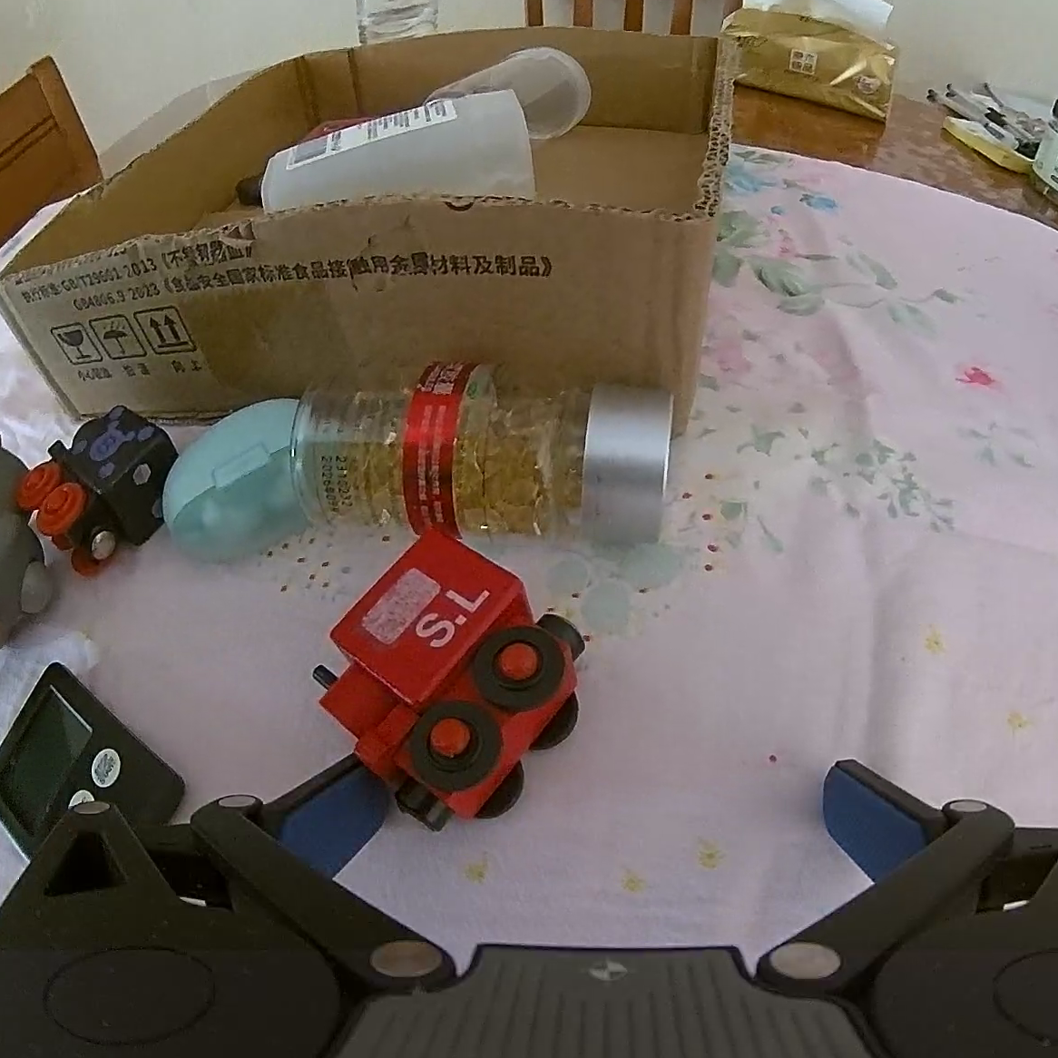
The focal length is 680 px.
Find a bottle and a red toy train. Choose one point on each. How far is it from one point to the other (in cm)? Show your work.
Bottle: pixel (465, 146), depth ~ 15.8 cm
Red toy train: pixel (455, 682), depth ~ 13.2 cm
Gap in the image plane ~ 14.8 cm
Depth gap = 15.8 - 13.2 = 2.6 cm
Straight-line distance = sqrt(gap in the image plane**2 + depth gap**2) = sqrt(14.8**2 + 2.6**2) = 15.0 cm
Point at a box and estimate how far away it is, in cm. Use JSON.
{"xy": [168, 301], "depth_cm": 15.6}
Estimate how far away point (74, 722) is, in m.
0.144
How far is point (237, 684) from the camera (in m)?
0.159
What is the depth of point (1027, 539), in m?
0.186
